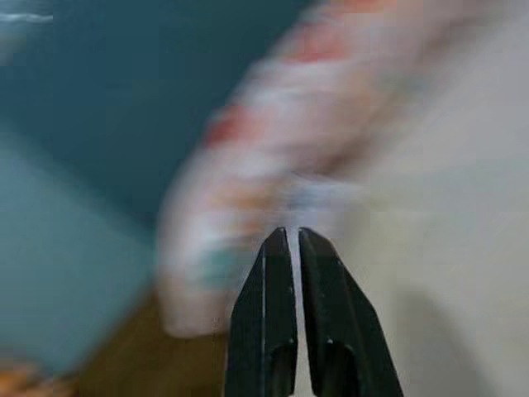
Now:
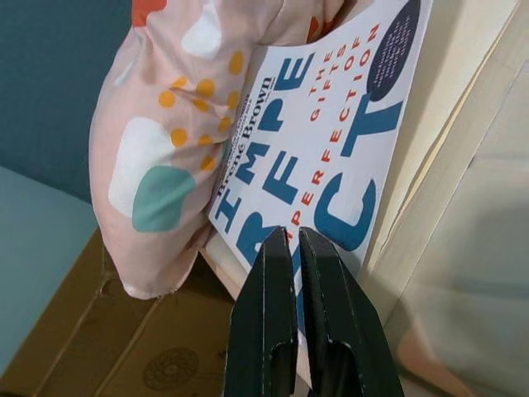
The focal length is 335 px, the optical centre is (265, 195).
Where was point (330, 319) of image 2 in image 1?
on the gripper
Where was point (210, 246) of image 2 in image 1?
hidden
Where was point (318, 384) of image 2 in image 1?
on the gripper
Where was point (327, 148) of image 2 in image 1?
hidden
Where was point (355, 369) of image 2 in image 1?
on the gripper
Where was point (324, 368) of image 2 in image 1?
on the gripper
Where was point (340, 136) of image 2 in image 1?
hidden
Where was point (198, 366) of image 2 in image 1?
out of view
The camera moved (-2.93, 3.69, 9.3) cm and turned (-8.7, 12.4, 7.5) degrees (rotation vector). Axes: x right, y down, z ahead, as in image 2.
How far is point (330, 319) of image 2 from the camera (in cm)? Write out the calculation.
In image 1: it moves with the camera, so can't triangulate
Estimated depth ≈ 6.9 cm
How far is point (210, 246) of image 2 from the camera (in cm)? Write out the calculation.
In image 1: hidden, so can't triangulate
Estimated depth ≈ 25.8 cm
